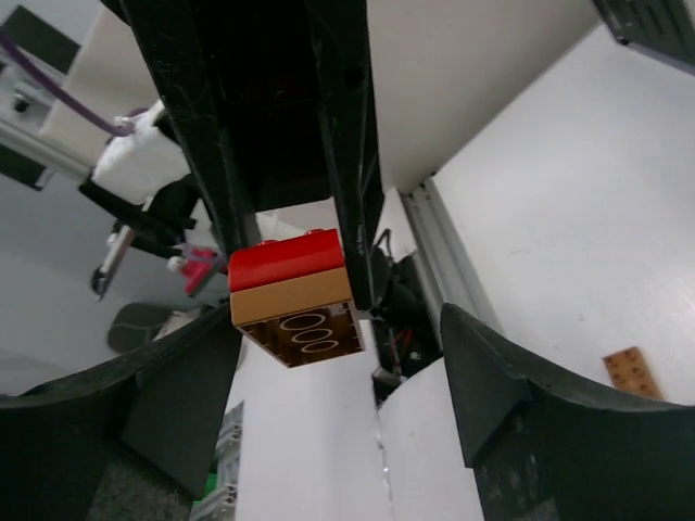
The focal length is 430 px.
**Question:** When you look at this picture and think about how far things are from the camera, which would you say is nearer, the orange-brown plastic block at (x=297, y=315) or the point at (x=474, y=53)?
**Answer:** The closer one is the orange-brown plastic block at (x=297, y=315).

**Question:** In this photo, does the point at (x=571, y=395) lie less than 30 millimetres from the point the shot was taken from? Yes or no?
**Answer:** no

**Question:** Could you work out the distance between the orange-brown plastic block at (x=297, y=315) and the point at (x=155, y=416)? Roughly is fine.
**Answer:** Best guess: 42 millimetres.

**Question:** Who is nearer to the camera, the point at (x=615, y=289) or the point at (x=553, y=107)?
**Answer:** The point at (x=615, y=289) is closest.

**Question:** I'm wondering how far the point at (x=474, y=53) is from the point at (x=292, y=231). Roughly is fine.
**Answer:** Roughly 423 millimetres in a straight line.

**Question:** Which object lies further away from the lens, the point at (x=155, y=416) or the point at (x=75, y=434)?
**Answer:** The farther one is the point at (x=155, y=416).

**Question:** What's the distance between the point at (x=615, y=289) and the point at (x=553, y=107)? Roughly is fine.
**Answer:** Somewhere around 314 millimetres.

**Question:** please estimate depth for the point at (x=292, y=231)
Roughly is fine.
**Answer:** About 545 millimetres.

